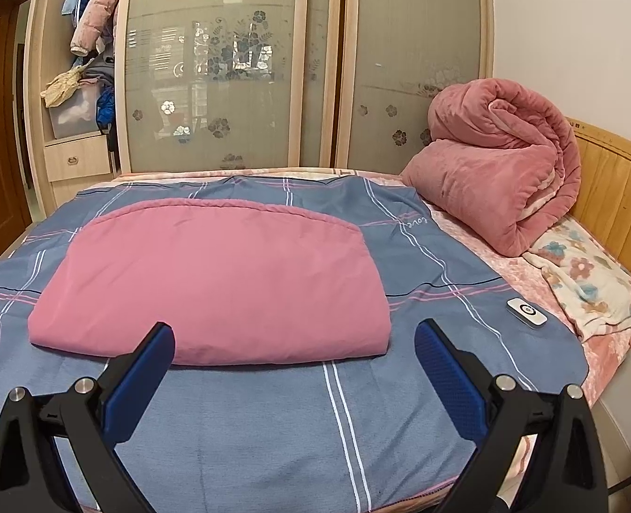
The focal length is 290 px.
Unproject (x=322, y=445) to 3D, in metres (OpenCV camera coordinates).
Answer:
(0.011, 0.211, 0.272)

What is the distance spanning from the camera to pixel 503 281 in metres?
0.585

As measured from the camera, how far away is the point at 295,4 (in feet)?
2.786

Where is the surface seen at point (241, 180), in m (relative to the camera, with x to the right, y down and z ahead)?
(-0.264, -0.270, 0.983)

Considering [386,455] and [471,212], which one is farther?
[471,212]

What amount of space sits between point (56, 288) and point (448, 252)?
2.667ft

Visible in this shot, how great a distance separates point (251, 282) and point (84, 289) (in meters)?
0.249

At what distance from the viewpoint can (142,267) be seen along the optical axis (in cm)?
34.5

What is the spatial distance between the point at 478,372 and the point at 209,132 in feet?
4.113

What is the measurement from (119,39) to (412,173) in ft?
4.515

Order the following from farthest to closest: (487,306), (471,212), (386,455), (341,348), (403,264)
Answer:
1. (471,212)
2. (403,264)
3. (487,306)
4. (341,348)
5. (386,455)

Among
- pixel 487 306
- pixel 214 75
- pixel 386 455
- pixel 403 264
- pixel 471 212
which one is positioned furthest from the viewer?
pixel 214 75

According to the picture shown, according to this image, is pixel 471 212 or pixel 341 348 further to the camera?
pixel 471 212

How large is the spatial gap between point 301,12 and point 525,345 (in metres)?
1.320

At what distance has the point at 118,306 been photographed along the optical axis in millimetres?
305

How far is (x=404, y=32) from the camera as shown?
3.217 ft

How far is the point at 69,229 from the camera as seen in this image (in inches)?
23.58

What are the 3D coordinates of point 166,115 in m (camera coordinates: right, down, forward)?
(-0.623, -0.590, 0.992)

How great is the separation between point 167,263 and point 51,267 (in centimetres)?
38.2

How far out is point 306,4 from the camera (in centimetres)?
85.5

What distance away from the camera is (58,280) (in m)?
0.318

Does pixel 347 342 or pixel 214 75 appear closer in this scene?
pixel 347 342

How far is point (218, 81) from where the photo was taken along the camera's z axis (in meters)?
0.976
